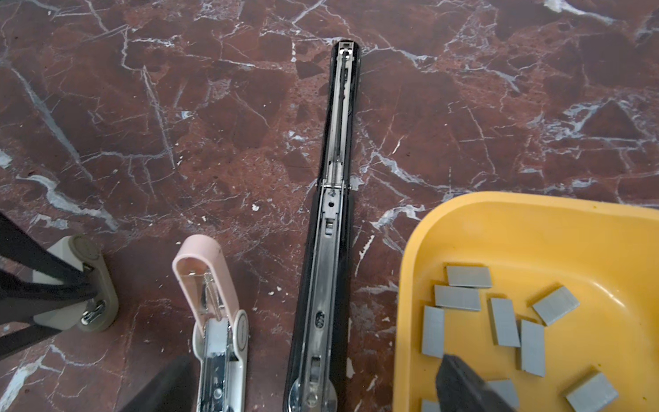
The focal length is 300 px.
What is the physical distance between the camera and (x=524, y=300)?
0.20 meters

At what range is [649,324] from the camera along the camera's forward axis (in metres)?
0.19

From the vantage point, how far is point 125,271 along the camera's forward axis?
220 mm

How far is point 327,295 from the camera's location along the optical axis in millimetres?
180

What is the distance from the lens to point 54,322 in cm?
16.7

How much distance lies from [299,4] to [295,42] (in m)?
0.06

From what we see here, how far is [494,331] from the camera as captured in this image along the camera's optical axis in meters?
0.19

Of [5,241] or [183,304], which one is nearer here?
[5,241]

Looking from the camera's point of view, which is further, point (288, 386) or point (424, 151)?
point (424, 151)

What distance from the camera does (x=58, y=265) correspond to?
0.560 feet

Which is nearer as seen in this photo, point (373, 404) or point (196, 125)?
point (373, 404)

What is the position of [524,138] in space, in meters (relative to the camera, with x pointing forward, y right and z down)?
(0.255, 0.161, -0.053)

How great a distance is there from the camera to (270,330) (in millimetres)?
200

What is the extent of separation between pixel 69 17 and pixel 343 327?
0.48 metres

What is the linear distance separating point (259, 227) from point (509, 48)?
0.29 metres

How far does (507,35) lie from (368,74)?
0.478ft

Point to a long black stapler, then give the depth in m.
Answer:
(331,216), 0.202 m

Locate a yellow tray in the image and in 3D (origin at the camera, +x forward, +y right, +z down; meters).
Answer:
(541, 231), at (0.177, 0.121, 0.013)

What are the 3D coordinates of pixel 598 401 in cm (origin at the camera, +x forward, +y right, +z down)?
(17.4, 14.7, 10.0)
